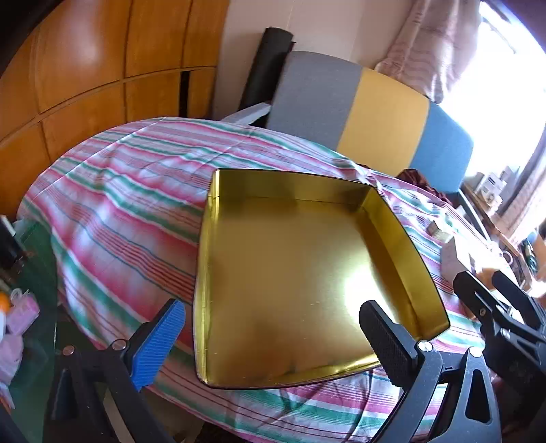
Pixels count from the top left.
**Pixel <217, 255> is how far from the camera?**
0.247 meters

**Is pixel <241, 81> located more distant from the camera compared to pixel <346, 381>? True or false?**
true

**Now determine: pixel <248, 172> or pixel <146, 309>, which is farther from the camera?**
pixel <248, 172>

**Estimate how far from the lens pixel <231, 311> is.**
0.203 meters

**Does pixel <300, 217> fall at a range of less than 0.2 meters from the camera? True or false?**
false

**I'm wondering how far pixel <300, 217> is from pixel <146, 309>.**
0.247 meters

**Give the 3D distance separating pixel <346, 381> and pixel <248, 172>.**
0.297 meters

